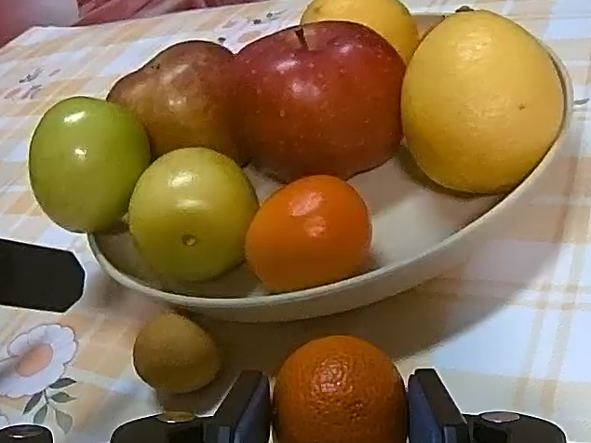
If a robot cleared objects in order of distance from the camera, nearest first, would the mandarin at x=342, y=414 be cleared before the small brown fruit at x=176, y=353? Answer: yes
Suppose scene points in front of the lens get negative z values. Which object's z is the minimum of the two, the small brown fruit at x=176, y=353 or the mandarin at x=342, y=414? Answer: the small brown fruit
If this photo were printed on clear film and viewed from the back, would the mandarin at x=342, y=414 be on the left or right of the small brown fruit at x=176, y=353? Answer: left
